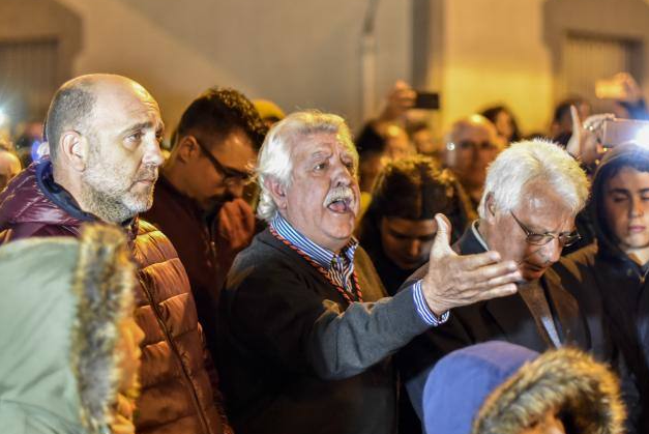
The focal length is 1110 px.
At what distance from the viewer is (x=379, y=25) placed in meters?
11.8

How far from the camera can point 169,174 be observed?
5100mm

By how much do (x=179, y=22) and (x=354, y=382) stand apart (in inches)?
370

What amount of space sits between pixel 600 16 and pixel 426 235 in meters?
8.29

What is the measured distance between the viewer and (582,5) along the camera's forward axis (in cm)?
1271

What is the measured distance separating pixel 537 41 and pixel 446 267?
9802 mm

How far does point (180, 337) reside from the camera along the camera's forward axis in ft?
11.4

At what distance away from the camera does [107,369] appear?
2.53 metres

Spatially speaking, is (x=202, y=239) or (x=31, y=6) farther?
(x=31, y=6)

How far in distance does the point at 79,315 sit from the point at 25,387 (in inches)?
8.3

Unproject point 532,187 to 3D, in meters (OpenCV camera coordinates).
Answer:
(0.75, -0.10, 4.05)

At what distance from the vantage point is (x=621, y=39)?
1329 centimetres

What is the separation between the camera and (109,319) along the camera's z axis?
2.54 metres

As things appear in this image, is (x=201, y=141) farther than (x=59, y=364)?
Yes

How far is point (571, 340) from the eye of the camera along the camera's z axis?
4.18 m

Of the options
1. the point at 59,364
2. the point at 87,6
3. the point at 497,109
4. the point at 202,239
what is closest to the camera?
the point at 59,364

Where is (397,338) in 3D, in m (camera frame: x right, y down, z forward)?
(0.21, 0.34, 3.17)

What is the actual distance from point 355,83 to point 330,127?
7.81 m

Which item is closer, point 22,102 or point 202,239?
point 202,239

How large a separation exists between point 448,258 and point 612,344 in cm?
168

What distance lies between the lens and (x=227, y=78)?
40.5 ft

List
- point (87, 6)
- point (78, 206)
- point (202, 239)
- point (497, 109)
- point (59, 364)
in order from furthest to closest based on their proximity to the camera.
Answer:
point (87, 6) > point (497, 109) > point (202, 239) > point (78, 206) > point (59, 364)

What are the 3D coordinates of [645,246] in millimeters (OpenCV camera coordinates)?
(1369, 124, 4792)
